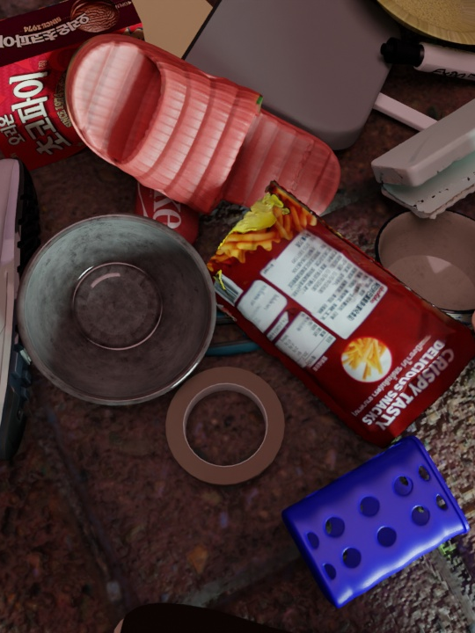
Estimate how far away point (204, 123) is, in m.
0.601
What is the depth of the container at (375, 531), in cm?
61.9
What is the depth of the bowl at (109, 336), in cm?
63.5
